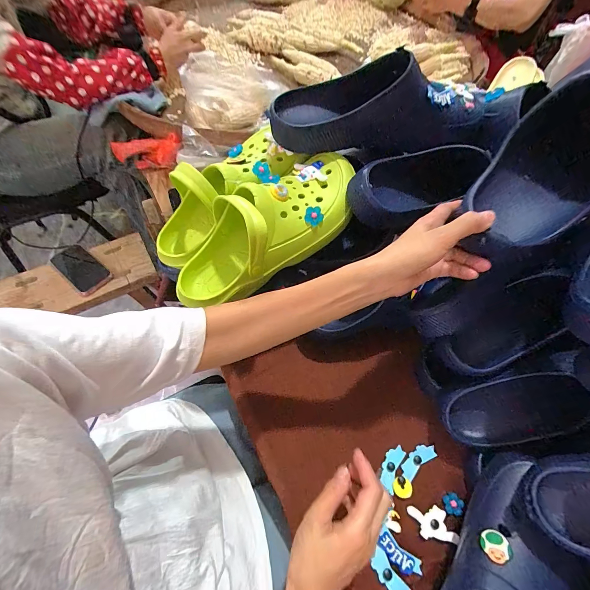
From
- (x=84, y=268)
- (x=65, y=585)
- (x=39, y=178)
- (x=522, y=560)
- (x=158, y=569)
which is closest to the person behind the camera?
(x=65, y=585)

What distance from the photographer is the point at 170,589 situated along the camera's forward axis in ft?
1.237

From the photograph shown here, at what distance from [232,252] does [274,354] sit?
18.5 cm

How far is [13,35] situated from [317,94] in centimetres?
79.5

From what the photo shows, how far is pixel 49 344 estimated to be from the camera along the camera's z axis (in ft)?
0.780

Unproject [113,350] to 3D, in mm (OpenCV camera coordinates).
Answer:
(-159, 49, 270)

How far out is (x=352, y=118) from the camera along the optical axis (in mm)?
408

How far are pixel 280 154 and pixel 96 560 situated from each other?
493 millimetres

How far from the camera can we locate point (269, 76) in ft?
2.472

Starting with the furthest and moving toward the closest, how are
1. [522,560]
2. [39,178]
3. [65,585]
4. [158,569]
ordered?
[39,178]
[158,569]
[522,560]
[65,585]

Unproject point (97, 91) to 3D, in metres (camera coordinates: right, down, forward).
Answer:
(-0.519, -0.536, 0.808)

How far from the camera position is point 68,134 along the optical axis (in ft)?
3.077

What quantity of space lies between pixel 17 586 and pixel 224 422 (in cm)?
36.3

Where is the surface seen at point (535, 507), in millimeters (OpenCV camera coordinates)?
(227, 200, 290)

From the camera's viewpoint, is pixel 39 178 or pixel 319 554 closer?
pixel 319 554

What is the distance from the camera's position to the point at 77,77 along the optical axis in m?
0.760

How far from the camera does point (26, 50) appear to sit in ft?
2.347

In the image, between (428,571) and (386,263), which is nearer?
(386,263)

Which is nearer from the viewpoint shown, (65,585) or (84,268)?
(65,585)

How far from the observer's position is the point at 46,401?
23.2cm

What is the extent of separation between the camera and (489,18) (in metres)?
0.899

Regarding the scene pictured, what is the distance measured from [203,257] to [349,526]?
14.14 inches

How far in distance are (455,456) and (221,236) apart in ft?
1.484
